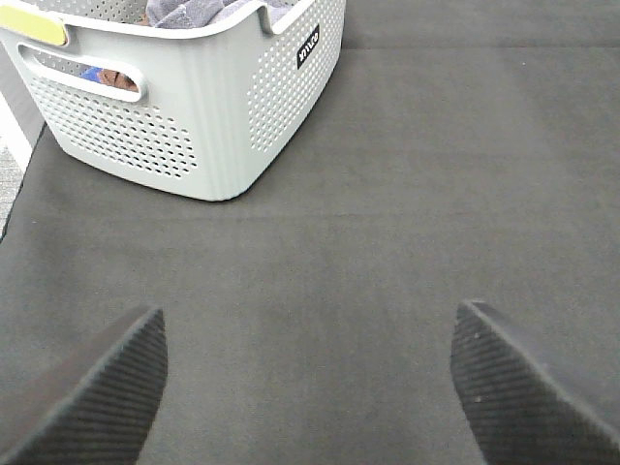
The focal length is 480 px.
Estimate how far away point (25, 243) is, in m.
0.450
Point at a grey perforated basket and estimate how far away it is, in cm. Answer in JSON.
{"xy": [203, 115], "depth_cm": 39.3}
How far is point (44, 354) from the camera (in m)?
0.378
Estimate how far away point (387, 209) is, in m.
0.484
